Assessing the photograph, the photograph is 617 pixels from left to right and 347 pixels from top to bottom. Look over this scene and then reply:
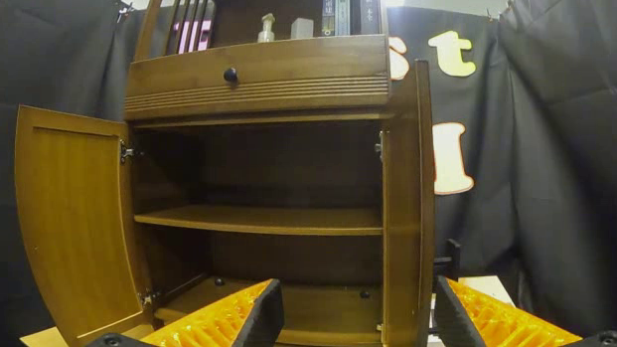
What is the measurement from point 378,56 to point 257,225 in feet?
1.318

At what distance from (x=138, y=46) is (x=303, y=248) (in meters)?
0.742

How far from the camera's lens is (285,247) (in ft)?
2.956

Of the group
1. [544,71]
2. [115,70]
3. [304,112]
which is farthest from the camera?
[115,70]

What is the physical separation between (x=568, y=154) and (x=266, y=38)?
3.155ft

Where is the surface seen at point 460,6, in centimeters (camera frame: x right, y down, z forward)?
(74.5, -96.3, 127.8)

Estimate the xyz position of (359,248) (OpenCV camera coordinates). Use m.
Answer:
(0.138, 0.241, 0.874)

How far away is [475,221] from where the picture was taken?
1.147 meters

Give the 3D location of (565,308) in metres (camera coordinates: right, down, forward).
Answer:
(0.751, 0.502, 0.656)

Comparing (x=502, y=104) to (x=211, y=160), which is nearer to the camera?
(x=211, y=160)

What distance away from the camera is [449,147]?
3.875 feet

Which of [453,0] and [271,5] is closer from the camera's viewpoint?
[271,5]

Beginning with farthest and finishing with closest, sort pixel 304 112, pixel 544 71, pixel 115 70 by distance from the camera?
pixel 115 70, pixel 544 71, pixel 304 112

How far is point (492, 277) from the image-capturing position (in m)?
0.753

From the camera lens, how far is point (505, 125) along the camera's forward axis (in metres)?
1.120

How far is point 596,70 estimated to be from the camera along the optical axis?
52.8 cm

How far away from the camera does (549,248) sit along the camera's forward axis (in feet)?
2.637

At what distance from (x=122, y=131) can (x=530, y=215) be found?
1.261 metres

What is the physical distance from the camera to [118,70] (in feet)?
3.662

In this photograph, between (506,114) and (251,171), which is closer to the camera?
(251,171)

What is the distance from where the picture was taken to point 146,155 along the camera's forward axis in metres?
0.653

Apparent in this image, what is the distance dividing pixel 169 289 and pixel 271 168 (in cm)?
45.8

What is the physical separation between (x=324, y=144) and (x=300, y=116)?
307mm
